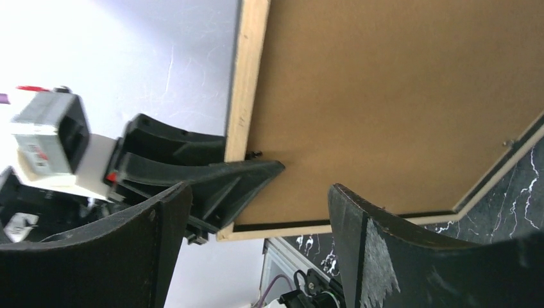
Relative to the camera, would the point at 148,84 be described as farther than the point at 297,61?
Yes

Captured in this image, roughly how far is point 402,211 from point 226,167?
9.50 inches

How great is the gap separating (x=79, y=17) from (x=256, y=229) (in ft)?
1.753

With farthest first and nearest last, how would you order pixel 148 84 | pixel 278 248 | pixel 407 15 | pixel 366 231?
1. pixel 278 248
2. pixel 148 84
3. pixel 407 15
4. pixel 366 231

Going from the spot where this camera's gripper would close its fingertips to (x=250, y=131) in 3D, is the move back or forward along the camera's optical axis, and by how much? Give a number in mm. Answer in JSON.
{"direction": "forward", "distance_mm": 59}

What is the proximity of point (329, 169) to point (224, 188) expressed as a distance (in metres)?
0.099

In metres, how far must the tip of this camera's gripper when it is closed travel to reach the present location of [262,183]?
0.087

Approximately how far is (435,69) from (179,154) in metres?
0.217

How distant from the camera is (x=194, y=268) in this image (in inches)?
30.10

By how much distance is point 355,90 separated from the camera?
20.7cm

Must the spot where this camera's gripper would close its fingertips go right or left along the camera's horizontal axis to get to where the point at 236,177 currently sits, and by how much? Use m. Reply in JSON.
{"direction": "left", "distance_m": 0.021}

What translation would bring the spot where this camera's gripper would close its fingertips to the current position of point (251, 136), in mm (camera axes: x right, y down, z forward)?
(-8, -33, 64)

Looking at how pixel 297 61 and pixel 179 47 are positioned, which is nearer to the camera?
pixel 297 61

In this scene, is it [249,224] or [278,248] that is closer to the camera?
[249,224]

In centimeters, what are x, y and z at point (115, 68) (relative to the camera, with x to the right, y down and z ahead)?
(-32.0, -18.0, 56.4)

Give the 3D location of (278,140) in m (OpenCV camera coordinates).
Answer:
(0.005, -0.013, 0.222)

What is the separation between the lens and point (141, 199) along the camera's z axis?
207 mm

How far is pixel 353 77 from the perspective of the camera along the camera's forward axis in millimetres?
199

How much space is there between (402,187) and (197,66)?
20.66 inches

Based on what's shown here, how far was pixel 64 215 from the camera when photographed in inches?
8.69

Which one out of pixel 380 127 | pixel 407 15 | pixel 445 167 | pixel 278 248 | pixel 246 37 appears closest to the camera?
pixel 246 37

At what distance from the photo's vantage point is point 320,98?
20.5 centimetres

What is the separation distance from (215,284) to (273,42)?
80.7 cm

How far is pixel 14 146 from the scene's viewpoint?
0.162m

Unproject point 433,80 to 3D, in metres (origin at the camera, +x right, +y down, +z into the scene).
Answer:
(0.128, -0.061, 0.220)

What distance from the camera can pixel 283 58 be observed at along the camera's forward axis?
176 millimetres

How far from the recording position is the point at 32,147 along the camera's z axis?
16.4 cm
